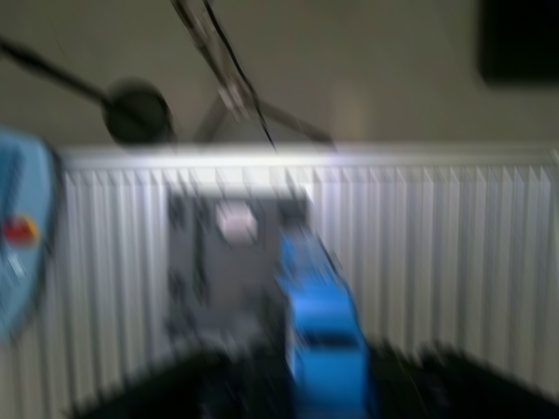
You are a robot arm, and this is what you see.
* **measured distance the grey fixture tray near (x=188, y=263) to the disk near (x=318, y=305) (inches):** 16.6
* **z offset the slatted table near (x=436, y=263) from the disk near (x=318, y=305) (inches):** 16.1
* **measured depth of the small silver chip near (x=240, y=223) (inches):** 19.0
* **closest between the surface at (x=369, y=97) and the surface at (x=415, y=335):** surface at (x=415, y=335)
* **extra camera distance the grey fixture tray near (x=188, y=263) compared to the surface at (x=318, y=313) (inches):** 15.6
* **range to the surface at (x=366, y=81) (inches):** 50.4
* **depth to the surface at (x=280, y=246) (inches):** 19.6
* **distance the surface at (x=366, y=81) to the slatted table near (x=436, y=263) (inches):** 37.7
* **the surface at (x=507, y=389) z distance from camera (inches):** 3.3
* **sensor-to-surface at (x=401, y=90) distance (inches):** 50.6
